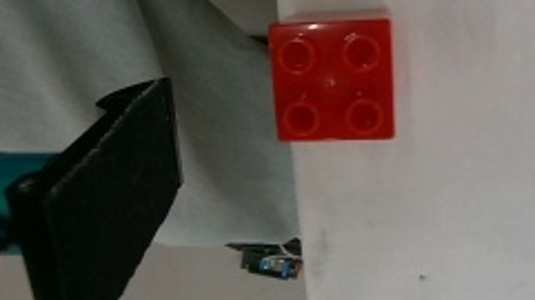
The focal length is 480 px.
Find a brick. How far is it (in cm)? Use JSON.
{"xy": [331, 76], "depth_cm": 12.5}
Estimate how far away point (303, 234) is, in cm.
17.5
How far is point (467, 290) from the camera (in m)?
0.174
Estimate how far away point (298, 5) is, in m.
0.158
